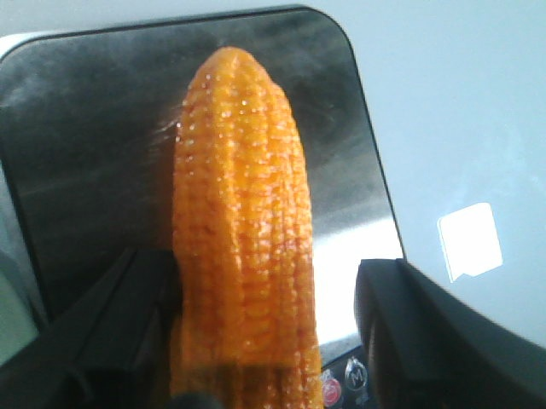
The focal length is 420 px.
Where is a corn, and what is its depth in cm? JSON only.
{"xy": [245, 347], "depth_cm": 10.7}
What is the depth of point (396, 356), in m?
0.078
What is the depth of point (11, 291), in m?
0.131
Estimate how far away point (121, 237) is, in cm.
13.8
